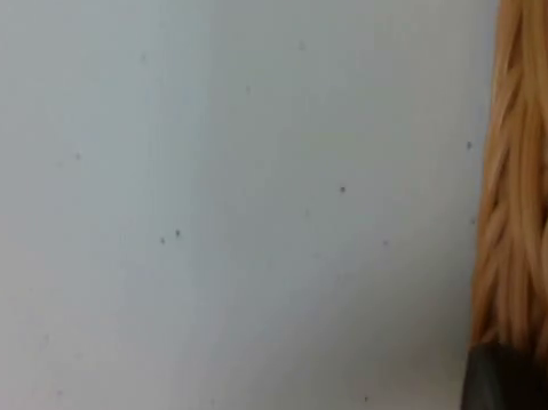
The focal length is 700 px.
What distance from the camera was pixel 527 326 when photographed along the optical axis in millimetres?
114

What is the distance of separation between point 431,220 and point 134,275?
5.4 centimetres

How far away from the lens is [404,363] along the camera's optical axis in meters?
0.131

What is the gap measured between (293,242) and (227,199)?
14mm

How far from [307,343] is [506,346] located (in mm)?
34

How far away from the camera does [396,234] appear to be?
0.418 ft

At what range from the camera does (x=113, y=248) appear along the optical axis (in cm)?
11.7

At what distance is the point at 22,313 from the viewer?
11.5 cm

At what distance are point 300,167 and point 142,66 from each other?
0.103 feet

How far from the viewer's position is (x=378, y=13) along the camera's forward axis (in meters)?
0.121

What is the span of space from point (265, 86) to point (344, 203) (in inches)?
0.99

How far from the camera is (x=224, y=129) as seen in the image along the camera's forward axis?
11.9cm

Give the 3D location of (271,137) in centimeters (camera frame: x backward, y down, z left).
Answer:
(-12.0, -1.2, 0.0)

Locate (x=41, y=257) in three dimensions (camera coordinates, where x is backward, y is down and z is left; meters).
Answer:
(-0.115, 0.008, 0.037)

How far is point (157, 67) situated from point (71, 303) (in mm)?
41

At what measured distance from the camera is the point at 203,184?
11.9cm

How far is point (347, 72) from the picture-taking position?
12.1 cm

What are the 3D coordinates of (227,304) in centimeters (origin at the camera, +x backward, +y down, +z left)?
(-12.3, 1.7, 0.8)
